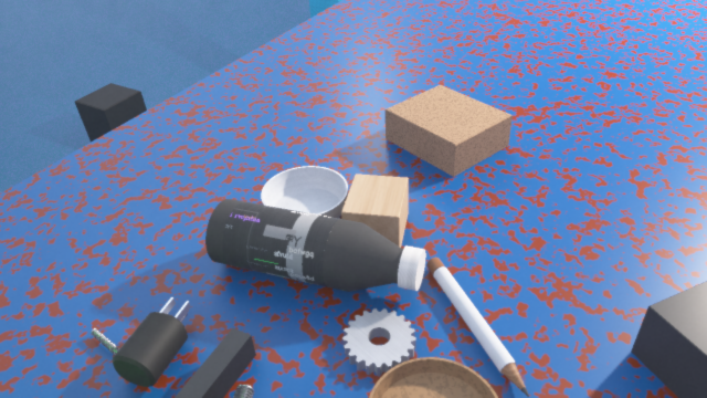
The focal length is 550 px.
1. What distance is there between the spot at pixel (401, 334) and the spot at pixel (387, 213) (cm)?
9.8
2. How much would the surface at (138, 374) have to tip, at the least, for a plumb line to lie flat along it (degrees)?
1
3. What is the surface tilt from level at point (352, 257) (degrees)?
50
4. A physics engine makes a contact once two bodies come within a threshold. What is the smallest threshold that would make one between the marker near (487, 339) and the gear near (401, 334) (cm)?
3.7
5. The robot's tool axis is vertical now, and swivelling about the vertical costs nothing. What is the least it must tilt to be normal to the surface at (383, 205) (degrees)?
0
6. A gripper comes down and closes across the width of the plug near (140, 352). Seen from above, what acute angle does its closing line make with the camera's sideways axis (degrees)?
22
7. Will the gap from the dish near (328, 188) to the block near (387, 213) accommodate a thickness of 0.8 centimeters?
No
